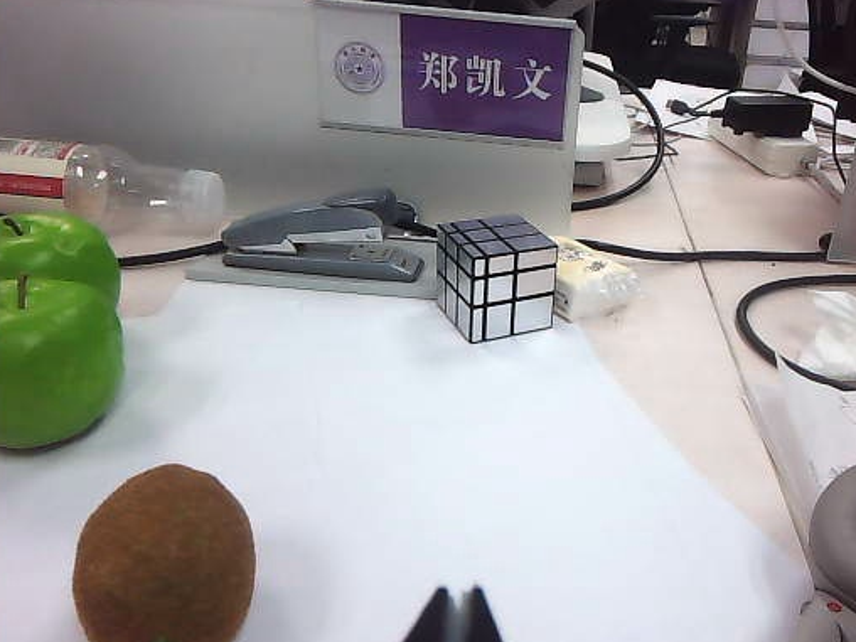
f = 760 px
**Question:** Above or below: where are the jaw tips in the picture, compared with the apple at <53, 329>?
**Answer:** In the picture, the jaw tips are below the apple at <53, 329>.

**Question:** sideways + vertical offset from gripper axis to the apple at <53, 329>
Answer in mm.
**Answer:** Move 205 millimetres left and 106 millimetres down.

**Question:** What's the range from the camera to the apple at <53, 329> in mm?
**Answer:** I'd say 339 millimetres.

